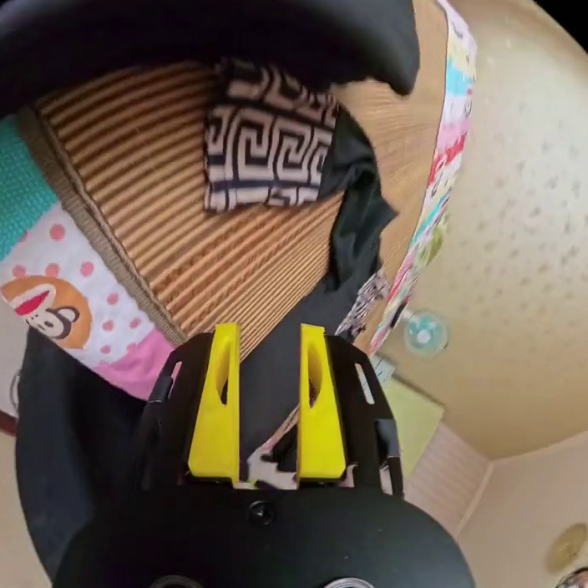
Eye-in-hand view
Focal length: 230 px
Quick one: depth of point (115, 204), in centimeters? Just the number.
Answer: 10.3
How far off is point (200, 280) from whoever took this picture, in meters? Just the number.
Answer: 0.183
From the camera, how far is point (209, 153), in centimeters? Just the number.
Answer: 13.2
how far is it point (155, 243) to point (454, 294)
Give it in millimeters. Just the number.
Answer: 1975
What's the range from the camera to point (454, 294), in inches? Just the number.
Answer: 62.9
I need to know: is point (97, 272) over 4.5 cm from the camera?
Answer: yes
